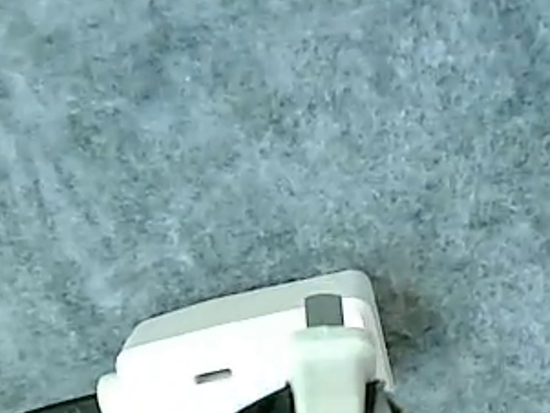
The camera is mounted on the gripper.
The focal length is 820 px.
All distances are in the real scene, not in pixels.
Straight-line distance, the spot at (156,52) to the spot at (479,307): 3.5 inches.
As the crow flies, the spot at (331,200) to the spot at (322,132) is 0.6 inches.
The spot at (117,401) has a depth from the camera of 7.0 inches.
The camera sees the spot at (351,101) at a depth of 6.8 inches.
